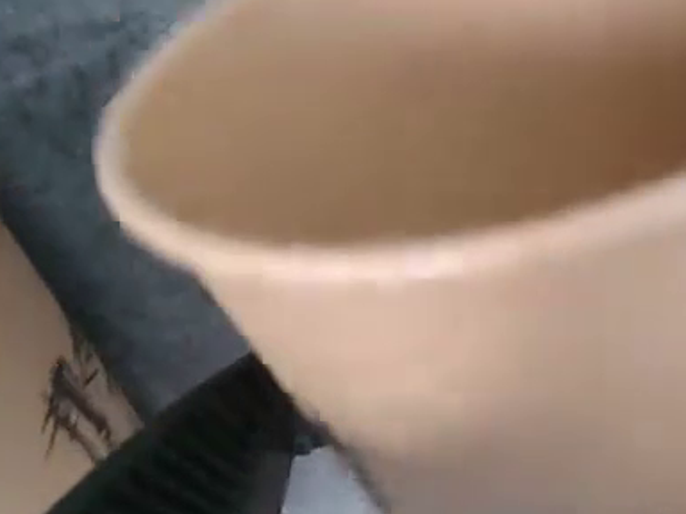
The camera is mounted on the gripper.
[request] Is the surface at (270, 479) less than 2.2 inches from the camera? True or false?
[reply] false
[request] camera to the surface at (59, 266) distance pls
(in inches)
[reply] The depth at the surface at (59, 266) is 5.9 inches.
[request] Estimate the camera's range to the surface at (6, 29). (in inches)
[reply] From the viewpoint of this photo, the surface at (6, 29) is 4.9 inches away.
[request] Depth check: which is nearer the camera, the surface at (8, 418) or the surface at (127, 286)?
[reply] Looking at the surface at (8, 418) and the surface at (127, 286), what sits nearer the lens is the surface at (8, 418).
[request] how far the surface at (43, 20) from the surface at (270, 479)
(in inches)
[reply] The distance separating the surface at (43, 20) and the surface at (270, 479) is roughly 2.9 inches.
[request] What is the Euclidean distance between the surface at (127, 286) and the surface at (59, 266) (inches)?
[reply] The estimated distance from the surface at (59, 266) to the surface at (127, 286) is 0.5 inches.
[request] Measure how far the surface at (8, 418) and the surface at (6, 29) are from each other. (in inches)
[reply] The segment joining the surface at (8, 418) and the surface at (6, 29) has a length of 2.2 inches.
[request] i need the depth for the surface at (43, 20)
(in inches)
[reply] The distance from the camera to the surface at (43, 20) comes out to 4.8 inches.
